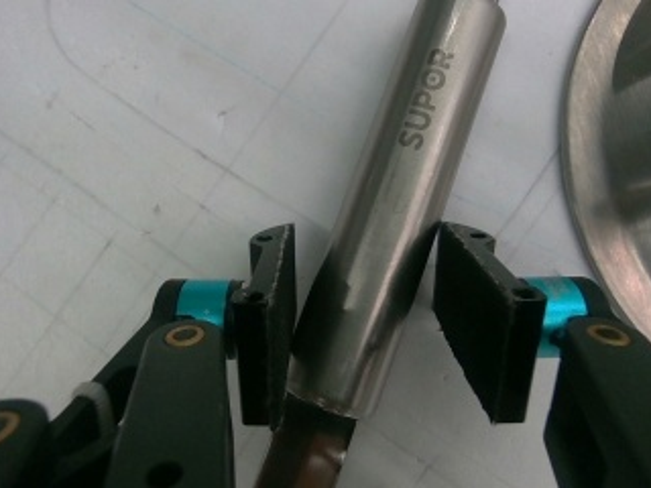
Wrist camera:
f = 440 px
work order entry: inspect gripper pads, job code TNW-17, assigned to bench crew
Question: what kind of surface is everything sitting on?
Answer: a scuffed white surface with faint lines

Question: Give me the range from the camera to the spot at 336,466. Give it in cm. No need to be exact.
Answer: 9 cm

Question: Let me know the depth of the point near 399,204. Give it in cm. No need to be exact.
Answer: 10 cm

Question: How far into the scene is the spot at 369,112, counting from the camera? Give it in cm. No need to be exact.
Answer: 11 cm

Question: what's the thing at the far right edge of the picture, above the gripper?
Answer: it's part of a round, shiny metal object with a curved rim.

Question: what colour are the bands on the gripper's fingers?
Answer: they're teal blue.

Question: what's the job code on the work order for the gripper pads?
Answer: the job code is TNW-17.

